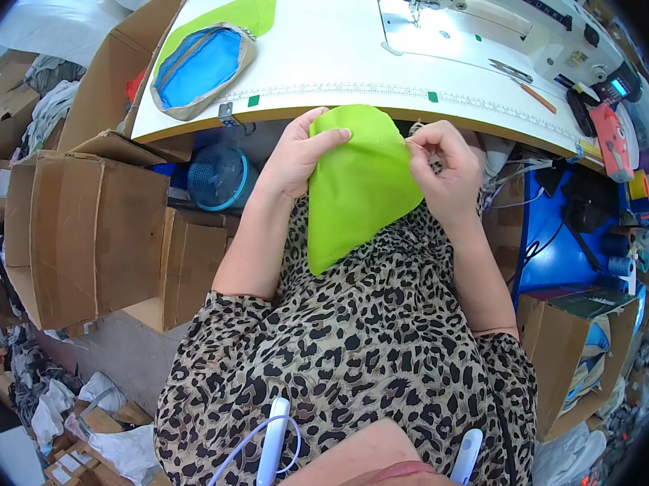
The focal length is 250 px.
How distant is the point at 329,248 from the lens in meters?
0.329

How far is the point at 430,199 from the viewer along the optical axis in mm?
227

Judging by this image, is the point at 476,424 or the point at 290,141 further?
the point at 290,141

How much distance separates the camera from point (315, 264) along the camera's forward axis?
13.82 inches

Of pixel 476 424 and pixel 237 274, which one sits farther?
pixel 237 274

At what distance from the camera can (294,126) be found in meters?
0.247

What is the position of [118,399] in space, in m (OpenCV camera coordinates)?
(-1.737, 1.353, 1.245)

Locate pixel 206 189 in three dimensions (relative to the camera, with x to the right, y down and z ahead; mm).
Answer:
(-490, -224, 937)

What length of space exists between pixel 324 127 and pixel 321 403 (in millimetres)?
265

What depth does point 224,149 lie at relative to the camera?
2.793 feet

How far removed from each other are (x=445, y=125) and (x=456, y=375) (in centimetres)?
22.9

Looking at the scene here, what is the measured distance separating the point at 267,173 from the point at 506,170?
662mm

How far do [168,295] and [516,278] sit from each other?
0.952m

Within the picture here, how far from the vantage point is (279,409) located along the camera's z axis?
153 mm

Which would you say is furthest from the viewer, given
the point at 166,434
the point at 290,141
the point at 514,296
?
the point at 514,296

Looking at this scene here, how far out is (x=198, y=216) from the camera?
0.705m

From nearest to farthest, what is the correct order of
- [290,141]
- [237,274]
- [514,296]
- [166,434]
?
[166,434], [290,141], [237,274], [514,296]

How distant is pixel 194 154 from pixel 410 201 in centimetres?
91.2

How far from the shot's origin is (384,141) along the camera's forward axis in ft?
0.797

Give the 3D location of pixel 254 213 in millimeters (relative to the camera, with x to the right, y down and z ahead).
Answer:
(-80, -34, 275)

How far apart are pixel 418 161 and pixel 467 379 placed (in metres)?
0.207

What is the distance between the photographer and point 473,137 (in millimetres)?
485

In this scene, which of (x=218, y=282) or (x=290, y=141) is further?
(x=218, y=282)
